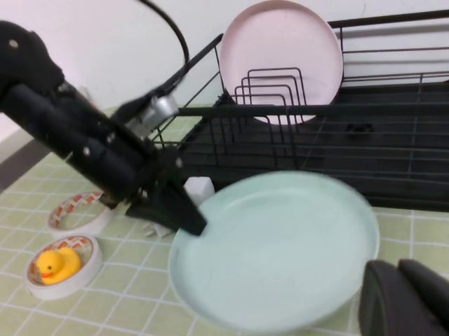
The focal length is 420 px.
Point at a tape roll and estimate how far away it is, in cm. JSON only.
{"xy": [86, 246], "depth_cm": 51.6}
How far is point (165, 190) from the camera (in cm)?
40.0
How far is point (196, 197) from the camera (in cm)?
54.9
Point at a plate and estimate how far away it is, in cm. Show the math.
Pixel: (279, 255)
Edges: (170, 252), (377, 252)
Span in the image = 377 - 170 = 207 px
Actual span ≈ 20.5 cm
Distance from the camera = focal length * actual span / span in the image = 420 * 20.5 / 207 = 41.6 cm
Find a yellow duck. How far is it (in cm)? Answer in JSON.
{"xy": [57, 265], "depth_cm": 48.0}
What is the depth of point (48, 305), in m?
0.464
